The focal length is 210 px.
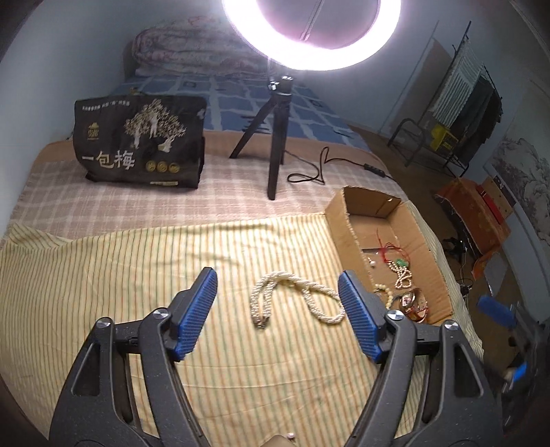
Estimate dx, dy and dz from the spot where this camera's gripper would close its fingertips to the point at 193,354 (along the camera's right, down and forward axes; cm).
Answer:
(-8.8, 11.2, 4.9)

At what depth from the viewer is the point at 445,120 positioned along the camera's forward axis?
1.42m

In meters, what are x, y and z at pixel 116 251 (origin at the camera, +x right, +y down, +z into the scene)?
(-0.208, 0.046, 0.218)

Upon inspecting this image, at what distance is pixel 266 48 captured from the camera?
0.21 meters

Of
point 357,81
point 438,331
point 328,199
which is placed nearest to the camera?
point 438,331

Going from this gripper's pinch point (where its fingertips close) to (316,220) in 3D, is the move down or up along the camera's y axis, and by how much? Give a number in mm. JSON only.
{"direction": "up", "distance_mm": 29}

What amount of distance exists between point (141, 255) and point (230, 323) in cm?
14.1

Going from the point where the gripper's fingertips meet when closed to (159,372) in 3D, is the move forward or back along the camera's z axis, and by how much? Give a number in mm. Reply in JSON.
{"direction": "back", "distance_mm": 86}

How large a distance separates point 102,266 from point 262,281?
0.21 metres

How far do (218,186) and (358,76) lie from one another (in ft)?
5.89

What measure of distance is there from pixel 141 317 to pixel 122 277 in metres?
0.06

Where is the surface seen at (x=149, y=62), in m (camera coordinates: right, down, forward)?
(-0.568, -0.696, 0.635)

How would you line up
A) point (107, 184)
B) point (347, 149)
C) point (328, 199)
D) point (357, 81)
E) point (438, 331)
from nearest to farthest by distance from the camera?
1. point (438, 331)
2. point (107, 184)
3. point (328, 199)
4. point (347, 149)
5. point (357, 81)

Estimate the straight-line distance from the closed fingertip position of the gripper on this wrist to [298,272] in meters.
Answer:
0.16

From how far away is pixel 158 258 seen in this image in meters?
0.23

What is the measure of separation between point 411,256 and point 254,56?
101.8 cm

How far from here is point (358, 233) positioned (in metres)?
0.36

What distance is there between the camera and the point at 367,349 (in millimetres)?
68

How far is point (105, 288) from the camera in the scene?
184 millimetres

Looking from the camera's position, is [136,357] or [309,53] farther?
[309,53]

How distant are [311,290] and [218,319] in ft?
0.42

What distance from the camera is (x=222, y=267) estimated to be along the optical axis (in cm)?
25.8

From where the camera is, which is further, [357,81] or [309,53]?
[357,81]

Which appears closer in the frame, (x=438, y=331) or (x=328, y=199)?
(x=438, y=331)

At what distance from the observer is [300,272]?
0.933 ft

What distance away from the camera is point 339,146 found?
1.936ft

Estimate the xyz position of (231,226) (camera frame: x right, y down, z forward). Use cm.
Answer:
(-6.2, 1.4, 29.6)
